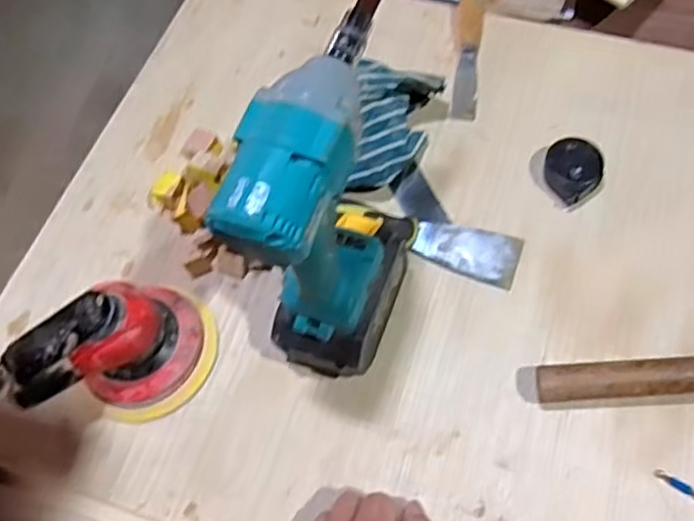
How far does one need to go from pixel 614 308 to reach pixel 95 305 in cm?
41.5

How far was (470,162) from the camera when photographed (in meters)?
0.618

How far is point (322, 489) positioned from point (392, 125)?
320mm

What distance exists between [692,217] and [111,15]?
1.829 metres

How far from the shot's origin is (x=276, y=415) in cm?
54.9

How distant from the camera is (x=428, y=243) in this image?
1.909 ft

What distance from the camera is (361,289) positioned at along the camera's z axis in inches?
19.43

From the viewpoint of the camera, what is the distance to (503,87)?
642mm

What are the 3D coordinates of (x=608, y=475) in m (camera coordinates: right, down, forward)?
(0.205, 0.168, 0.486)

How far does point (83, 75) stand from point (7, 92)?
192mm

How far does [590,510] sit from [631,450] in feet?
0.187

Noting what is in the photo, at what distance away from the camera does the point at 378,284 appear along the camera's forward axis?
1.671ft

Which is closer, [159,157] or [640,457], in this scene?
[640,457]

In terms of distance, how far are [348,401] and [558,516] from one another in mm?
188

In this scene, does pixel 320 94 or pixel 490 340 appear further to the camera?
pixel 490 340

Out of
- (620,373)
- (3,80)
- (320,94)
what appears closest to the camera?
(320,94)

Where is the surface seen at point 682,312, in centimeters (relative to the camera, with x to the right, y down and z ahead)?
(29.1, 4.6, 52.0)

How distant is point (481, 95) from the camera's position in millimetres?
643

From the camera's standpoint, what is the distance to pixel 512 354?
0.534m

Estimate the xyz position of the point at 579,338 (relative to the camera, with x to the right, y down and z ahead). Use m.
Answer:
(0.201, 0.068, 0.530)

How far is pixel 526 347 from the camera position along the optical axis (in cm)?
53.4

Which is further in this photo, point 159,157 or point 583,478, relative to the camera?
point 159,157

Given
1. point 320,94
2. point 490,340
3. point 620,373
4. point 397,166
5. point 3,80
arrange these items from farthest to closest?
point 3,80 → point 397,166 → point 490,340 → point 620,373 → point 320,94
